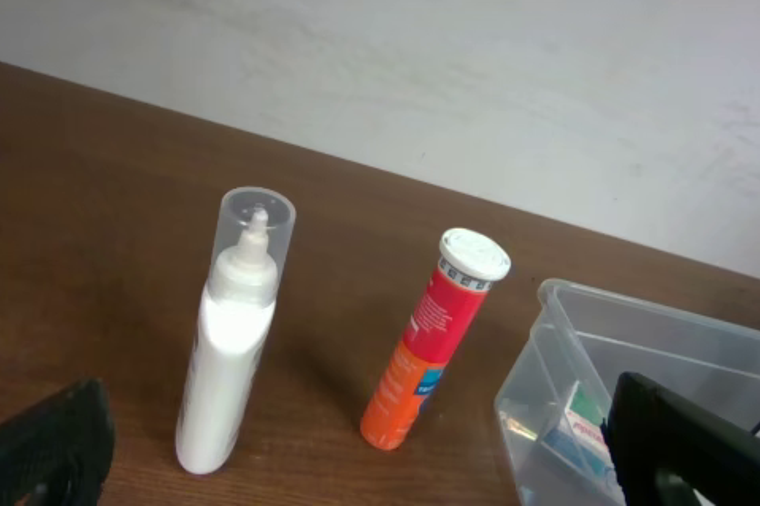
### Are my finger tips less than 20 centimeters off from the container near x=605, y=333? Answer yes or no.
No

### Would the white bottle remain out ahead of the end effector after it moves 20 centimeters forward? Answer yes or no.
No

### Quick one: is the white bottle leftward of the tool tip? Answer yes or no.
Yes

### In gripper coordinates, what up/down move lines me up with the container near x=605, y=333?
Down: 13.6 centimeters

